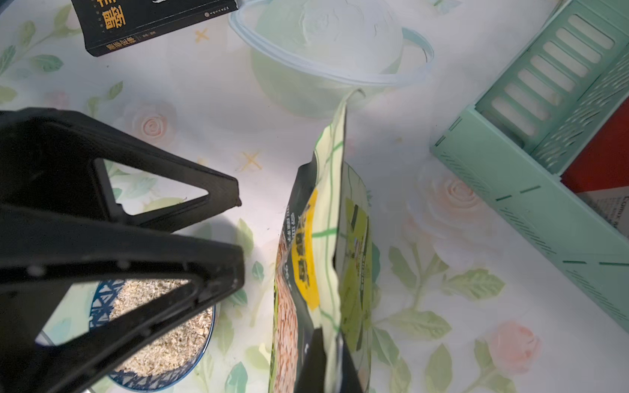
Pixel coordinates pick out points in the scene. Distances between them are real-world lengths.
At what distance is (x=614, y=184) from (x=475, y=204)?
10.5cm

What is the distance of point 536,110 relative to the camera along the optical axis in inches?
11.35

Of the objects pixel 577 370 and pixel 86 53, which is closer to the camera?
pixel 577 370

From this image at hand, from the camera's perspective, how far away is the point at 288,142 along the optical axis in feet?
1.030

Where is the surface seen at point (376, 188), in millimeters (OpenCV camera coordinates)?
(73, -9, 293)

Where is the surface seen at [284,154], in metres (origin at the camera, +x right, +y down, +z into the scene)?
(-0.036, -0.048, 0.311)

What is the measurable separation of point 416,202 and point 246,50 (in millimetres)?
291

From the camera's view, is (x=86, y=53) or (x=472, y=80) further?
(x=86, y=53)

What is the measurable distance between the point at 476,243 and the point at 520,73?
0.205 meters

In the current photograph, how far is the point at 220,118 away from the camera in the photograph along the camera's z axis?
0.329 meters

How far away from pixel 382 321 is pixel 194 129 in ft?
1.015

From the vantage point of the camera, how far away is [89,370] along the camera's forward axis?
0.073 m

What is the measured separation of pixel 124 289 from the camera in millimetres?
252

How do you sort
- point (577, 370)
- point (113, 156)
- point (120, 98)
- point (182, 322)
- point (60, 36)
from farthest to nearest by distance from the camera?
1. point (60, 36)
2. point (120, 98)
3. point (577, 370)
4. point (113, 156)
5. point (182, 322)

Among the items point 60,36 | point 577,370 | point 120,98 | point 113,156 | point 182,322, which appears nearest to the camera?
point 182,322

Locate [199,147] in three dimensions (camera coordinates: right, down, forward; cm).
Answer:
(-14.5, -5.7, 32.3)

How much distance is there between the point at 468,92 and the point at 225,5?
13.31 inches

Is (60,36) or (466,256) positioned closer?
(466,256)

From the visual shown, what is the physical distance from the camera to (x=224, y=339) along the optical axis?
0.906 feet

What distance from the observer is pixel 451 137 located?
249 millimetres

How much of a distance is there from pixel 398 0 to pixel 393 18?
29mm

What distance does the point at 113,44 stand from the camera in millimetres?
354

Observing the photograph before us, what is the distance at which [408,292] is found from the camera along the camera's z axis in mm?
268
